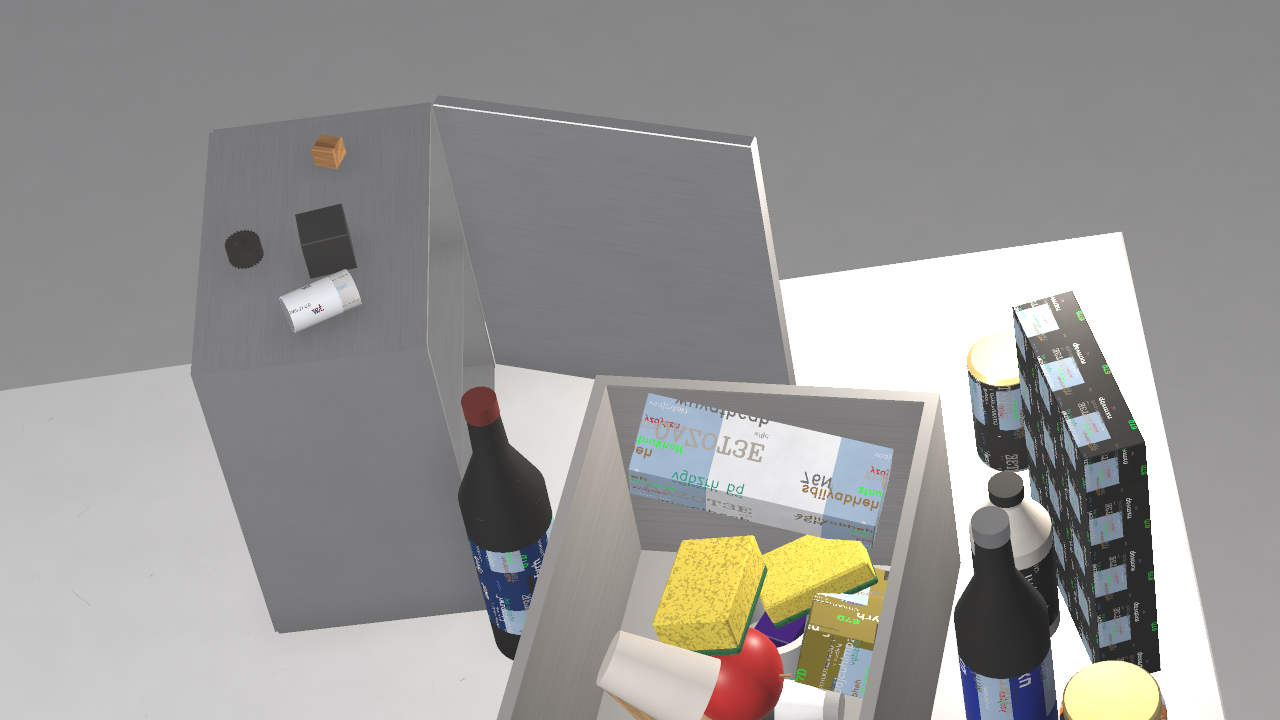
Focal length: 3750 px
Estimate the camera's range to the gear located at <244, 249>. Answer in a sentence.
In this image, the depth of the gear located at <244, 249> is roughly 3.2 m.
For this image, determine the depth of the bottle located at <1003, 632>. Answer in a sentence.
From the lens, the bottle located at <1003, 632> is about 3.0 m away.
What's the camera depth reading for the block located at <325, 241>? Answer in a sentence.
From the viewpoint of this photo, the block located at <325, 241> is 3.2 m away.
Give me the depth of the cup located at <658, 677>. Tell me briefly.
The depth of the cup located at <658, 677> is 3.0 m.
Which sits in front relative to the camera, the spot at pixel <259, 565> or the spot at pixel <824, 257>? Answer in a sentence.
Of the spot at pixel <259, 565> and the spot at pixel <824, 257>, the shallower in depth is the spot at pixel <259, 565>.
